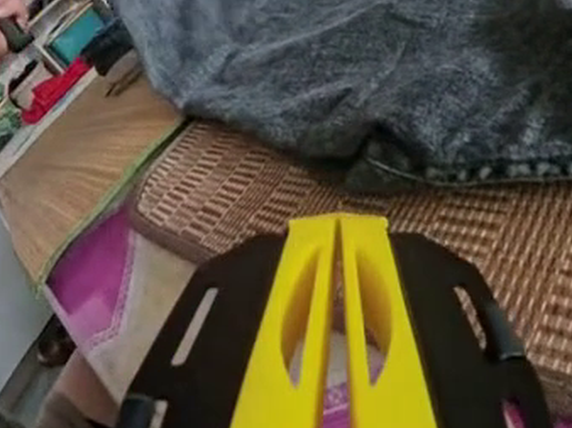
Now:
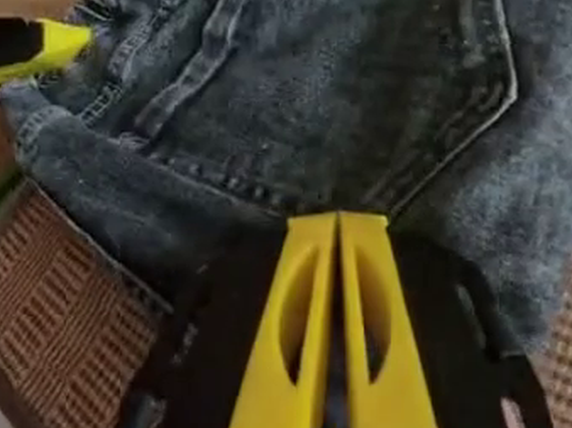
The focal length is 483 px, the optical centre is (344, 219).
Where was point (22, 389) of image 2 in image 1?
[160, 233]
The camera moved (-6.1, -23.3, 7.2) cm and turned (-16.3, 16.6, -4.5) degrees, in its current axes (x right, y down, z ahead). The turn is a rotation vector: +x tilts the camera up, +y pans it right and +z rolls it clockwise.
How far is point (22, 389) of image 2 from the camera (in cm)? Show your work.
Match in image 1: (160, 233)
Lens distortion: too large to triangulate
Depth by eye: about 27.7 cm
